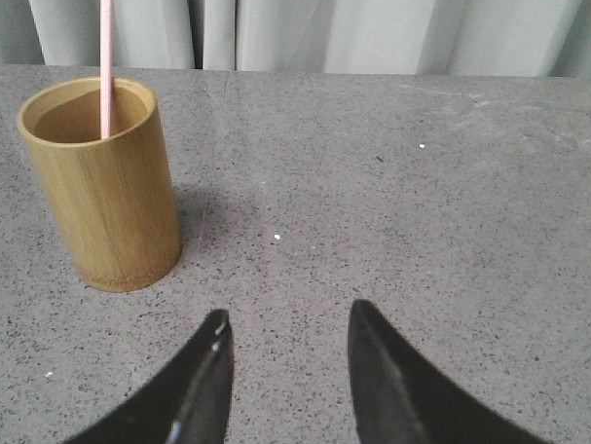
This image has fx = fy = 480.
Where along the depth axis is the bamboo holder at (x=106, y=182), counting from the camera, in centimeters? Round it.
28 cm.
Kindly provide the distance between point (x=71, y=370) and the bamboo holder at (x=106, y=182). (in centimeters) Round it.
12 cm.
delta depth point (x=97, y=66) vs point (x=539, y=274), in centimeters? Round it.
22 cm.
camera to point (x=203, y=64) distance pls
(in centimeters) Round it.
61 cm.
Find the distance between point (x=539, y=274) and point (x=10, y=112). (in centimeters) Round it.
54 cm.
